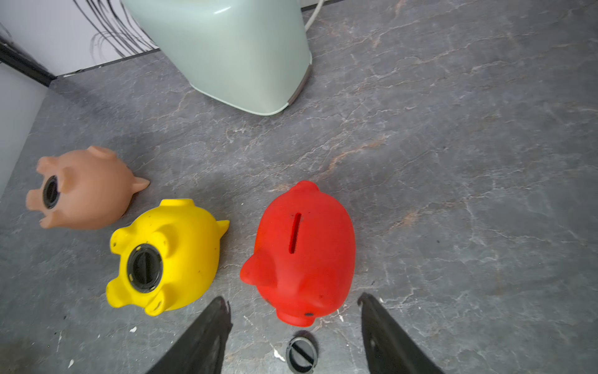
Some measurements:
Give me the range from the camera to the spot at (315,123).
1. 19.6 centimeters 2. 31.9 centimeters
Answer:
2
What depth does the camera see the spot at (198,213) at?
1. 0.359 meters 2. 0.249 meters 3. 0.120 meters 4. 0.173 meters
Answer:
2
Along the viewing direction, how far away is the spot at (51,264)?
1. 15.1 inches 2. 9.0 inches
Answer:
1
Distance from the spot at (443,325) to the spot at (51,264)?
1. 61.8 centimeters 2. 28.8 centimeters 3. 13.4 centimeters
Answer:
1
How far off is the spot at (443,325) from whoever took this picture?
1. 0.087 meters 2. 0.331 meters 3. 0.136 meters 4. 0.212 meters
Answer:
4
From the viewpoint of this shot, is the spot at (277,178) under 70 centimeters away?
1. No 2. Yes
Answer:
2
